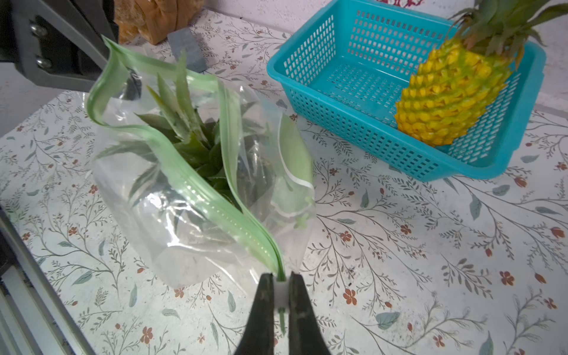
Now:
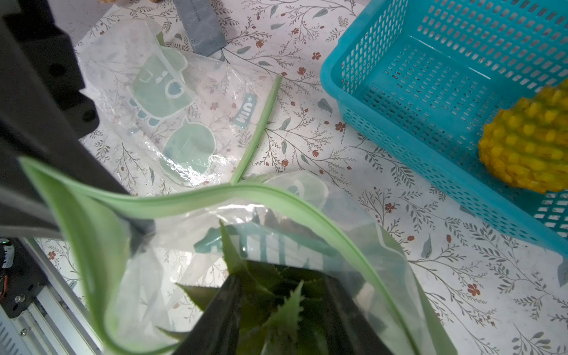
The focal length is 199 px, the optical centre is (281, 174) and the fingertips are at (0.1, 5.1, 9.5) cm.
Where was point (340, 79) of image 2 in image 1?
[285, 74]
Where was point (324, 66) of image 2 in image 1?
[269, 61]
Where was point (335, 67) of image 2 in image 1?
[279, 61]
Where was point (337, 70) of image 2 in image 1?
[282, 64]
